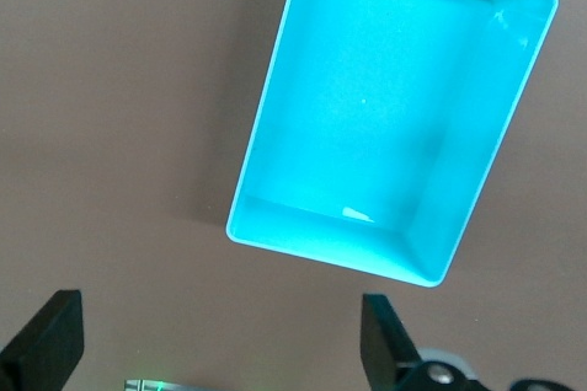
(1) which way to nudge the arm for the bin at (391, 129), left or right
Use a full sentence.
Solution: Measured against the claw, the bin at (391, 129) lies right.
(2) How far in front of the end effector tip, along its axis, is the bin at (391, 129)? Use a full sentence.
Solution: The fingertips would draw level with the bin at (391, 129) after a forward move of 404 millimetres.
